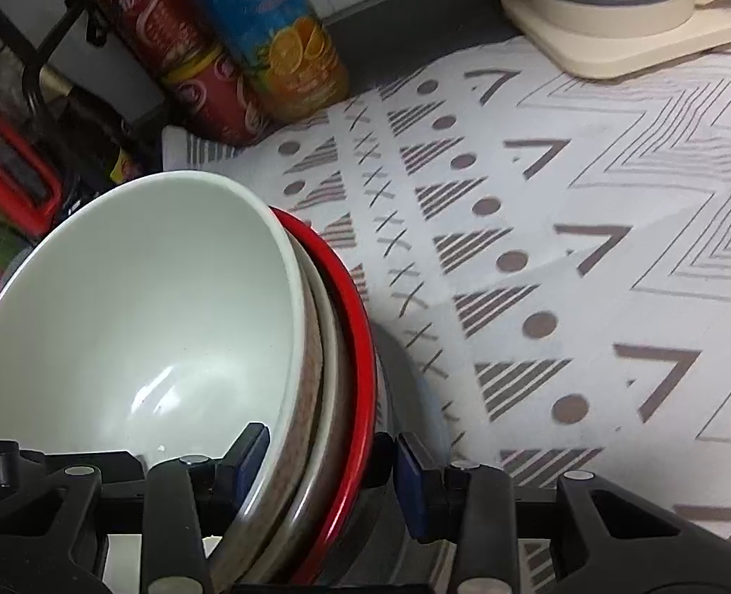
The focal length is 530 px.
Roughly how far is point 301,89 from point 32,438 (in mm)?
332

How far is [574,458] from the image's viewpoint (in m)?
0.213

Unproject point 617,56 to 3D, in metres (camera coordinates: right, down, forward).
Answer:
(0.177, -0.167, 0.307)

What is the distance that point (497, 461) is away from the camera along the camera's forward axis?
22.6 cm

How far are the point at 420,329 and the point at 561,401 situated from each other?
0.278ft

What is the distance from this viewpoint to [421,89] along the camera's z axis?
391 mm

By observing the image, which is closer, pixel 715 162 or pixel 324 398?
pixel 324 398

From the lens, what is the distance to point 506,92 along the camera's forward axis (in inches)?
13.82

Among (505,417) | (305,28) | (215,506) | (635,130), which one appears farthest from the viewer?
(305,28)

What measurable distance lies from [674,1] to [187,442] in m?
0.402

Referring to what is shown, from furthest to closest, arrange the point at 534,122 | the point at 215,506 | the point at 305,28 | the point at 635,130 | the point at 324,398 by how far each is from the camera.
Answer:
1. the point at 305,28
2. the point at 534,122
3. the point at 635,130
4. the point at 324,398
5. the point at 215,506

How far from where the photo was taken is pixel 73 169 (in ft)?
0.906

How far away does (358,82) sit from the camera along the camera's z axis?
1.391 feet

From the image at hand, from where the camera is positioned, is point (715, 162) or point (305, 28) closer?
point (715, 162)

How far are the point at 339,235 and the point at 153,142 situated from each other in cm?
19.3

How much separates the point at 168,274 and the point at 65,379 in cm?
6.1

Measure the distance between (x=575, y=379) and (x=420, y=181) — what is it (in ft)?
0.558

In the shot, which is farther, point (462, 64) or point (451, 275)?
point (462, 64)

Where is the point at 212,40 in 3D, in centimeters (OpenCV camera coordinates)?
(-12.5, -21.6, 38.9)

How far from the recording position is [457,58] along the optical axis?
38.9 cm

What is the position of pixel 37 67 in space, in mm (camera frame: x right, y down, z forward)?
(-195, -142, 251)

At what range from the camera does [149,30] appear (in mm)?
354

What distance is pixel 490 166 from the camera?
32.6 cm
